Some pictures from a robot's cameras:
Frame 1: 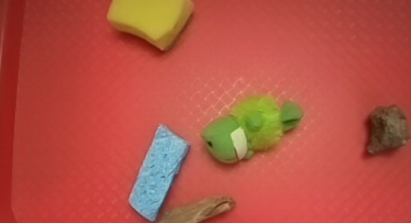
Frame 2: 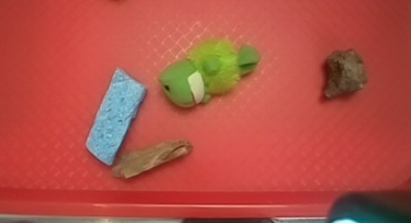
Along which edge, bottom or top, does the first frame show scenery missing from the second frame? top
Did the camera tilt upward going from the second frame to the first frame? yes
